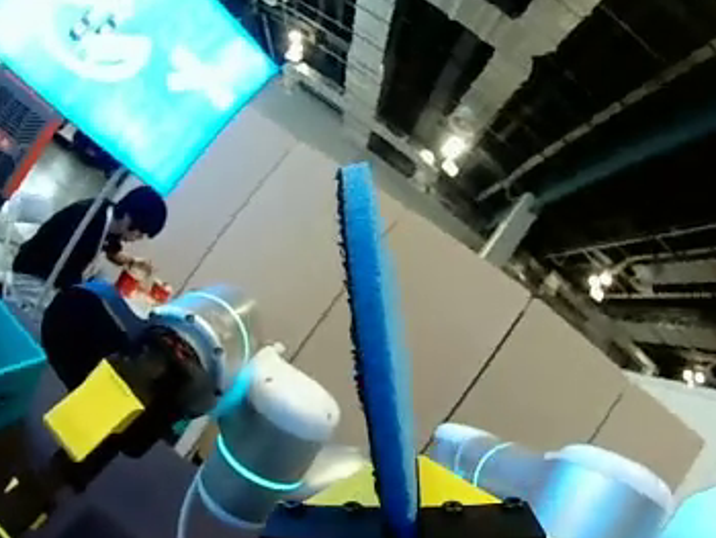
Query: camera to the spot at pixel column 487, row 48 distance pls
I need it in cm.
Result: 584.4
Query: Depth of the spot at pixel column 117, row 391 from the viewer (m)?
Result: 0.201
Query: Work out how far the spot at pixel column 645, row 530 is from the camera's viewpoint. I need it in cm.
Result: 22.5
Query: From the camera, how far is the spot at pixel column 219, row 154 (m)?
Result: 2.486
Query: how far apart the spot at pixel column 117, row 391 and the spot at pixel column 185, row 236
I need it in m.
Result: 2.359
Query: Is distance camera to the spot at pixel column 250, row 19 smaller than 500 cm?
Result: no
